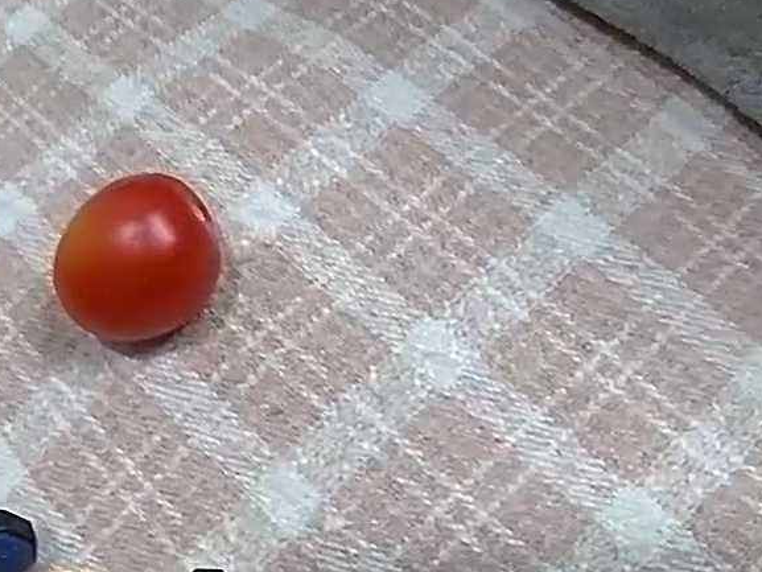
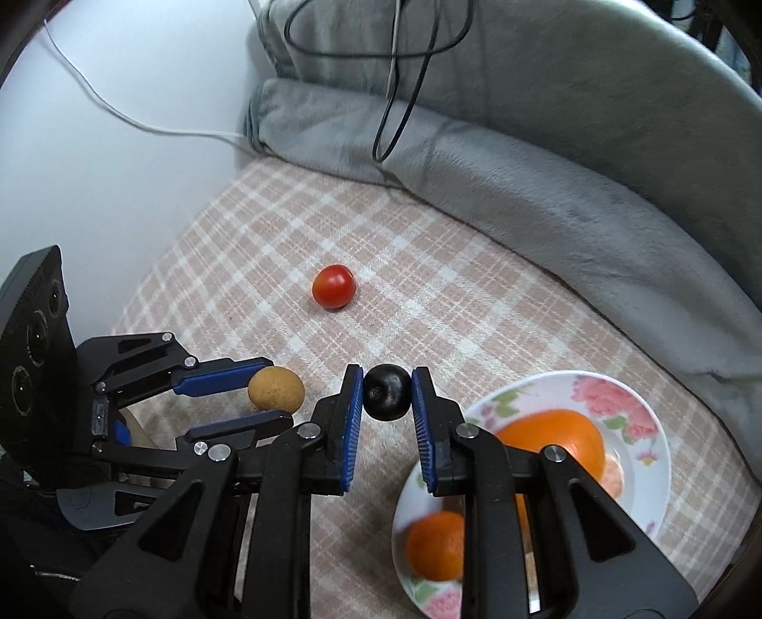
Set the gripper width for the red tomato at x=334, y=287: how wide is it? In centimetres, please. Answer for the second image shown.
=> About 3.5 cm.
